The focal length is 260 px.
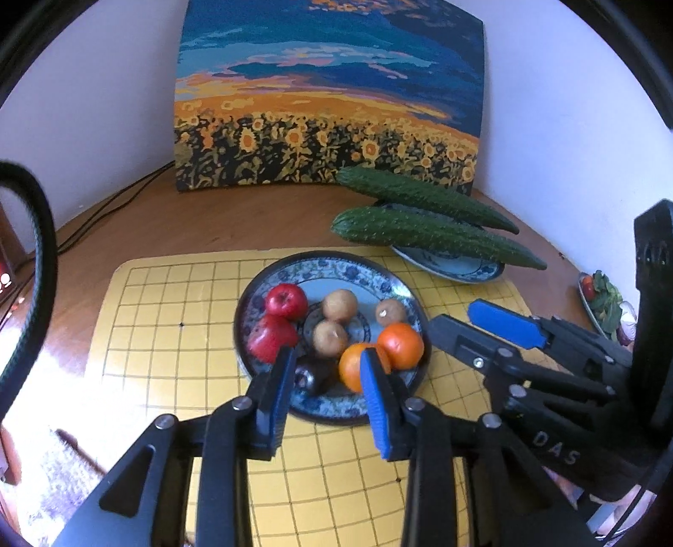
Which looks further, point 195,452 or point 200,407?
point 200,407

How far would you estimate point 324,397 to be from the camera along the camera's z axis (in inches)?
6.13

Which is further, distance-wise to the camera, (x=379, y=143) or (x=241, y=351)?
(x=379, y=143)

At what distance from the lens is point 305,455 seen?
131 mm

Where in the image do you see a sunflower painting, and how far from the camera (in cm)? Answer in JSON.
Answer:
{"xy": [328, 96], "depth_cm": 29.3}

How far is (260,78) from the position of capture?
10.10 inches

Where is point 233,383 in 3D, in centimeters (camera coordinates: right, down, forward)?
(-7.0, 7.4, 15.5)

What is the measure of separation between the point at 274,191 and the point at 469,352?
0.995 ft

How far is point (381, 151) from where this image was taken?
352 mm

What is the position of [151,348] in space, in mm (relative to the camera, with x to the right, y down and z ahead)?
(-141, 56, 156)

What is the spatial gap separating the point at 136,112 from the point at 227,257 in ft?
0.990

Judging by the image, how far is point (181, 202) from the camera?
0.289m

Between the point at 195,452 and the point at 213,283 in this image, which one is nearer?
the point at 195,452

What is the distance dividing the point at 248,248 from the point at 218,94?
21.8 cm

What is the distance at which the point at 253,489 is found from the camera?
109mm

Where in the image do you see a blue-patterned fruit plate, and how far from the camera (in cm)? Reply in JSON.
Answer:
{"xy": [337, 265], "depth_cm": 23.3}

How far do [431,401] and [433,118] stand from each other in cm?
39.4

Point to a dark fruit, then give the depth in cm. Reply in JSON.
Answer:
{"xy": [309, 377], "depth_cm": 14.2}

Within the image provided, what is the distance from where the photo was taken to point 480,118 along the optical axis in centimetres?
35.6

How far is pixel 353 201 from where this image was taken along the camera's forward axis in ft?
1.115
